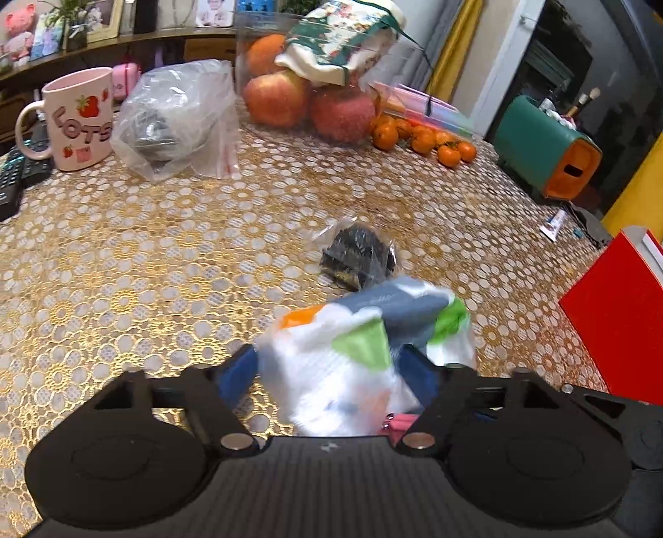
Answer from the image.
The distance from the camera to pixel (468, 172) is 41.5 cm.
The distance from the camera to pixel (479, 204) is 35.3 cm.
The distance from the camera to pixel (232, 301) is 18.6 cm.
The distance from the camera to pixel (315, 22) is 28.1 cm.
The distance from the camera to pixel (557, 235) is 37.8 cm.
